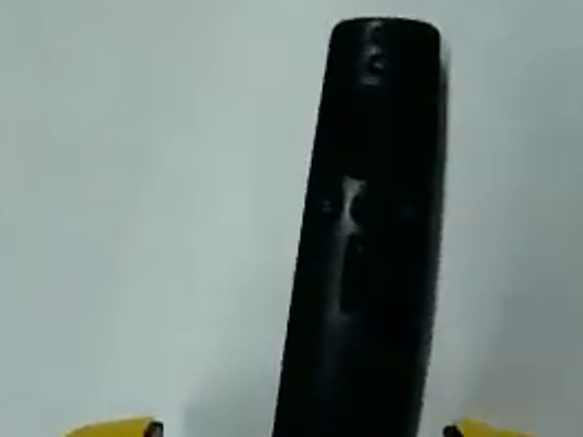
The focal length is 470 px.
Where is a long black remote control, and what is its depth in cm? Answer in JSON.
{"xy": [361, 265], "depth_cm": 13.0}
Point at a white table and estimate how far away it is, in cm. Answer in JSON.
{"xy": [89, 67], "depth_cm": 18.1}
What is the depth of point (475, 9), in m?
0.17
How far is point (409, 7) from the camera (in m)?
0.17
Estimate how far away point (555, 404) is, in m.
0.12
